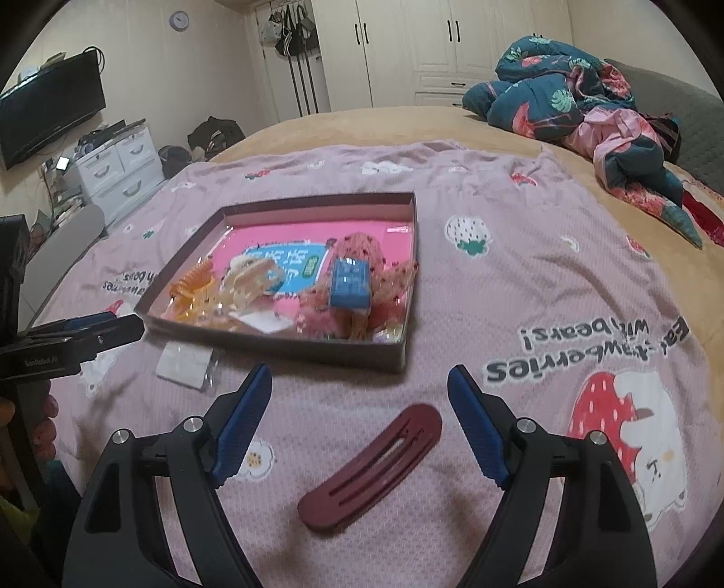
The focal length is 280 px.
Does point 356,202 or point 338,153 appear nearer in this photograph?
point 356,202

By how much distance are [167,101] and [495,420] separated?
261.8cm

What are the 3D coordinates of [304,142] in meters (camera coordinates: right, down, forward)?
(-0.186, -0.522, 0.820)

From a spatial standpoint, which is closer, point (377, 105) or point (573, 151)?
point (573, 151)

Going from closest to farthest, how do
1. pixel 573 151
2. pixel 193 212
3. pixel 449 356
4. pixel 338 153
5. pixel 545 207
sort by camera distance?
pixel 449 356 < pixel 545 207 < pixel 193 212 < pixel 338 153 < pixel 573 151

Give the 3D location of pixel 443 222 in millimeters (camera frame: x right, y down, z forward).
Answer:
(103, -91, 321)

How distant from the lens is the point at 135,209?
1.11 meters

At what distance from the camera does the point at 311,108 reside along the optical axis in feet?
8.87

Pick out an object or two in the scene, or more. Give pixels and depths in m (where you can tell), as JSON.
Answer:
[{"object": "pink blanket", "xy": [543, 272], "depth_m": 0.245}, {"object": "shallow box tray", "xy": [399, 353], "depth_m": 0.188}, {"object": "wall television", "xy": [50, 118]}, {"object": "dark red flat hair clip", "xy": [376, 462], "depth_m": 0.152}, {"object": "white card", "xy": [186, 362], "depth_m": 0.214}, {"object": "pink scrunchie", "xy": [362, 244], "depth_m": 0.244}]

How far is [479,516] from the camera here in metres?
0.11

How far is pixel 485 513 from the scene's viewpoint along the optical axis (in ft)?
0.37

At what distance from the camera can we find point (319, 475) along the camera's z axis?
150 mm

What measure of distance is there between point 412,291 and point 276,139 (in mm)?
1030

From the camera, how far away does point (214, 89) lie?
1.84 meters

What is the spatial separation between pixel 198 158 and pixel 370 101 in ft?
5.18

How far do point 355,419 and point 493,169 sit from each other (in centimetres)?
48.5

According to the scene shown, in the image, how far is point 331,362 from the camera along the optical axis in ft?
0.69

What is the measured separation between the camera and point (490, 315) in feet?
0.73
